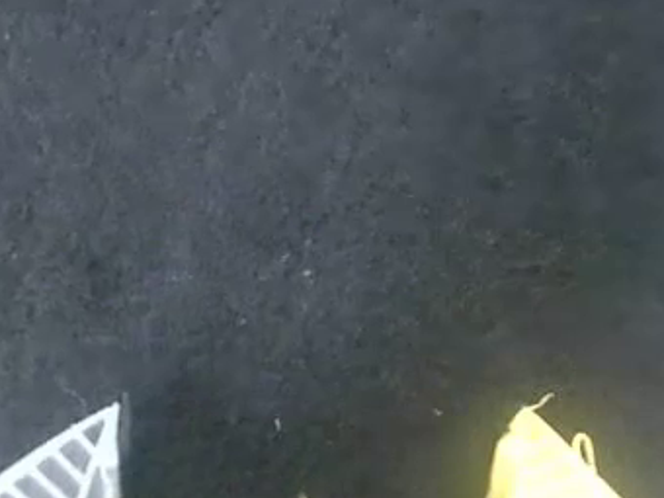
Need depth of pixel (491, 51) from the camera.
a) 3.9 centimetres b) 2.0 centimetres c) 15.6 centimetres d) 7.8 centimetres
c)
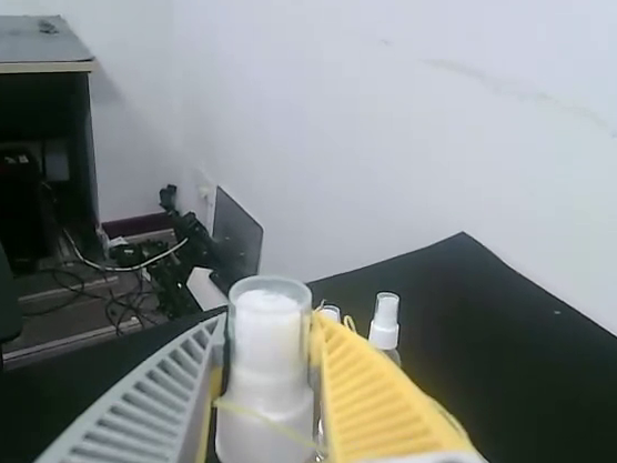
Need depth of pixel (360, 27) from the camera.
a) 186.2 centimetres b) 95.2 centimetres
b)
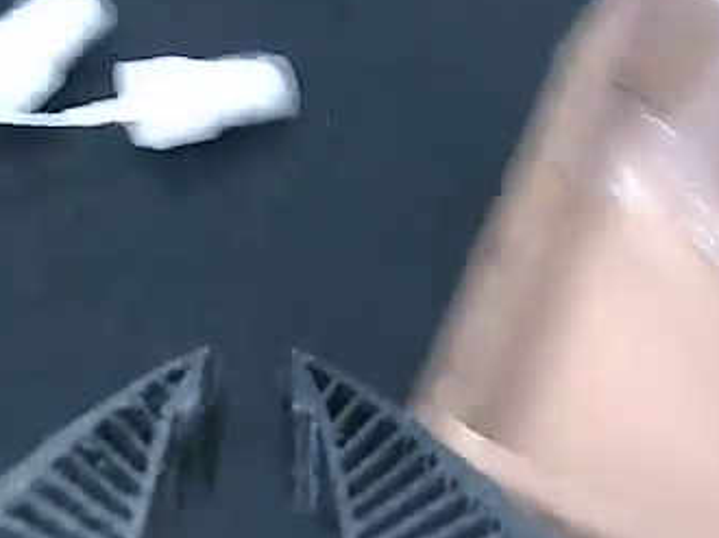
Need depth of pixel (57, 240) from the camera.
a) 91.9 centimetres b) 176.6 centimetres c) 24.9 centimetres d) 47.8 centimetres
c)
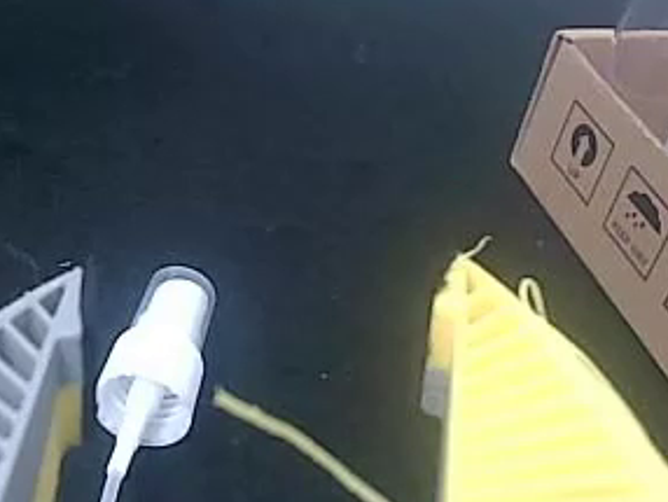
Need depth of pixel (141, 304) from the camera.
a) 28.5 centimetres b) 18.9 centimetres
a)
